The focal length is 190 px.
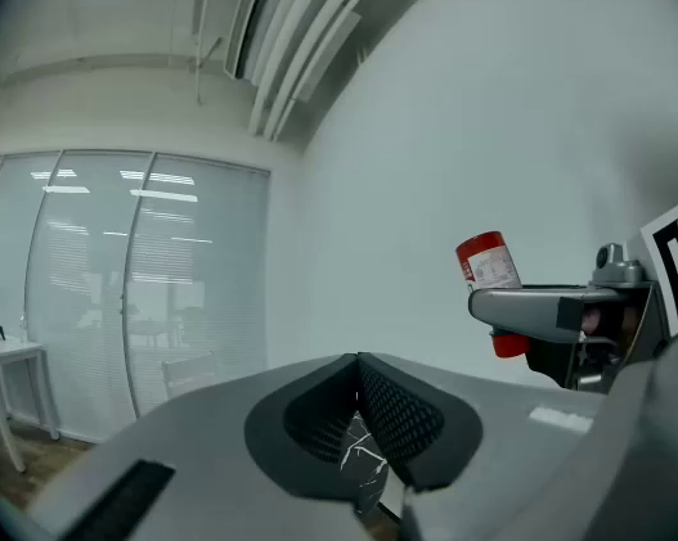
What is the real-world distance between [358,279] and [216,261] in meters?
1.163

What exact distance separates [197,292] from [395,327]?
1.404m

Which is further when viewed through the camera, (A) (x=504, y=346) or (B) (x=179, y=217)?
(B) (x=179, y=217)

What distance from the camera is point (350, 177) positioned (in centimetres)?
96.4

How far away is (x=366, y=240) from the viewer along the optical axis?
2.724 feet

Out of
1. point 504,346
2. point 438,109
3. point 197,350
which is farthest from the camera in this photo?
point 197,350

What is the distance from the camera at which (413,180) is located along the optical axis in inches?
23.42

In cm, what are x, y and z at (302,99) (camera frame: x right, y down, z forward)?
(-34.7, -146.8, 131.6)

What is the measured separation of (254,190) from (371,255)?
4.428 feet

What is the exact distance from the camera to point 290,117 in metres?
1.788

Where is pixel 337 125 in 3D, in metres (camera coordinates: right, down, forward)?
(-0.028, -1.017, 1.150)

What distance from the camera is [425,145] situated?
0.542 m

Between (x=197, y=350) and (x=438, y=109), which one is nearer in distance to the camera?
(x=438, y=109)

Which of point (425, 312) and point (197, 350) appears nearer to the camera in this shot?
point (425, 312)

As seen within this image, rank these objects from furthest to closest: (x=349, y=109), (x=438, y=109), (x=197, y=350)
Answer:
(x=197, y=350), (x=349, y=109), (x=438, y=109)

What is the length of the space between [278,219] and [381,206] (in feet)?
3.806

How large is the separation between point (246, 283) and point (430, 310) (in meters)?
1.377

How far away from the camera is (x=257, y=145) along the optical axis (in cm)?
161.1

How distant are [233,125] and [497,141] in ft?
7.072

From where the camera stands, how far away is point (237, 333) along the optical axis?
1.395 metres

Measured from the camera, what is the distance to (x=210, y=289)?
1.347 m

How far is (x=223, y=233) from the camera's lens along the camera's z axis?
1.435m

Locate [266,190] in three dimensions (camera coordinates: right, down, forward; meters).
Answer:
(-0.665, -0.713, 1.636)
